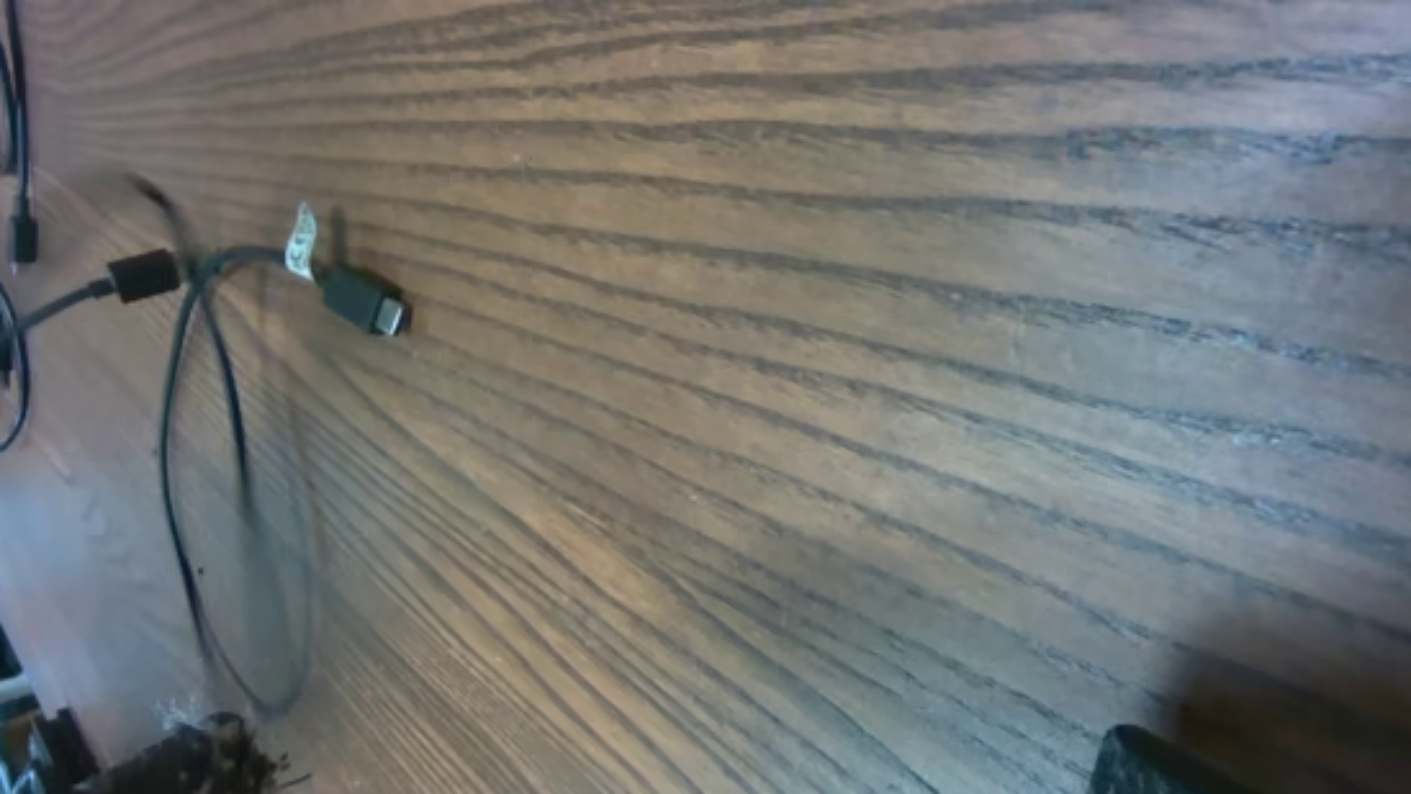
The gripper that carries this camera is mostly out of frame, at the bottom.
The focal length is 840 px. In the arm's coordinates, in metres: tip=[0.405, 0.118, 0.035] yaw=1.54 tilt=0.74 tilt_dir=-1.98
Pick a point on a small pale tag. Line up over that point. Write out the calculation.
Small pale tag: pixel (299, 253)
Going straight down, the gripper lands at: (875, 647)
Offset right in the picture ≈ -0.182 m
Offset up in the picture ≈ 0.065 m
Picture right, in the arm's axes = (cos(yaw), sin(yaw)) = (cos(1.54), sin(1.54)) = (0.031, 1.000)
Picture up, in the arm's axes = (-sin(yaw), cos(yaw)) = (-1.000, 0.031)
Move = offset right × picture right + offset up × picture up = -0.182 × (0.031, 1.000) + 0.065 × (-1.000, 0.031) = (-0.071, -0.180) m
Goal = tip + move = (0.405, 0.118) + (-0.071, -0.180) = (0.334, -0.062) m
Distance to move = √((-0.071)² + (-0.180)²) = 0.193 m
Lined up to begin with (within 0.02 m)? 0.193 ≥ 0.02, so no
